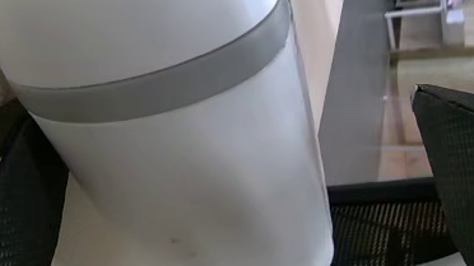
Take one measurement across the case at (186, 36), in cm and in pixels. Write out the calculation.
Actual span: about 4.2 cm
Endpoints: (3, 72), (291, 16)
Span in the image = sqrt((291 - 3)^2 + (72 - 16)^2) = 293 px
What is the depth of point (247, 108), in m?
0.071
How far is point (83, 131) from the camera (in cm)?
7.1
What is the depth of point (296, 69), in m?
0.078
